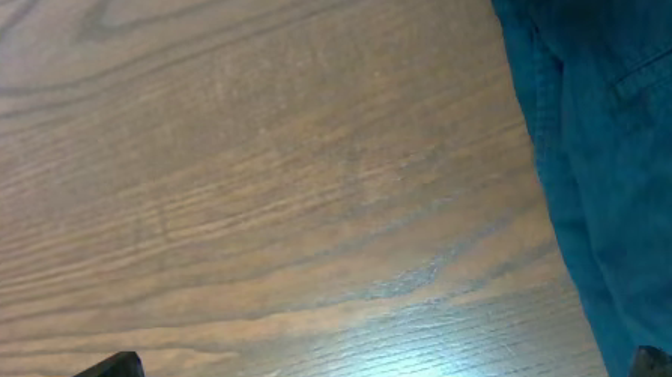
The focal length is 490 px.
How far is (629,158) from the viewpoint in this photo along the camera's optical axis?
228 millimetres

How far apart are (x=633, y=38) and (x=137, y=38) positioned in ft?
1.00

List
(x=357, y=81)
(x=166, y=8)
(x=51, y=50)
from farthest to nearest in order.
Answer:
1. (x=51, y=50)
2. (x=166, y=8)
3. (x=357, y=81)

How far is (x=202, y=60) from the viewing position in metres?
0.33

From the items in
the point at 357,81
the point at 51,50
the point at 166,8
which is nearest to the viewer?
the point at 357,81

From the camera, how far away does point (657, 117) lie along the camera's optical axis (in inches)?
8.83

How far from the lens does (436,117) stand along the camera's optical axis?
0.28m

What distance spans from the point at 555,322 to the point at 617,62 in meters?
0.14

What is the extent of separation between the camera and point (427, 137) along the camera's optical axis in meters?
0.28

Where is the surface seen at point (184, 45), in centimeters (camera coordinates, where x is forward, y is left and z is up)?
(33.7, 9.9, 9.4)

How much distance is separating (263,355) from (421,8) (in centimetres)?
23.5

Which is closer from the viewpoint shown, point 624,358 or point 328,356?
point 624,358

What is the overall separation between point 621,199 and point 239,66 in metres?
0.24

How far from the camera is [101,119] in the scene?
36.0cm

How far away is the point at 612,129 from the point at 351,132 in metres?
0.14

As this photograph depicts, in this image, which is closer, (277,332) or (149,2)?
(277,332)

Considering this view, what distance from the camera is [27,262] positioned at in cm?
38.3

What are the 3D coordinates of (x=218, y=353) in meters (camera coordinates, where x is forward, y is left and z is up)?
(0.327, 0.077, -0.110)

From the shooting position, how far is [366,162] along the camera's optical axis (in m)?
0.29

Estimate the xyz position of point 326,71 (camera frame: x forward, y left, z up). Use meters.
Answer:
(0.303, 0.005, 0.071)

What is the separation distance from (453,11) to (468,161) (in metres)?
0.09

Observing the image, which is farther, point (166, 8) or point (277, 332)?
point (166, 8)

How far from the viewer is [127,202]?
353mm
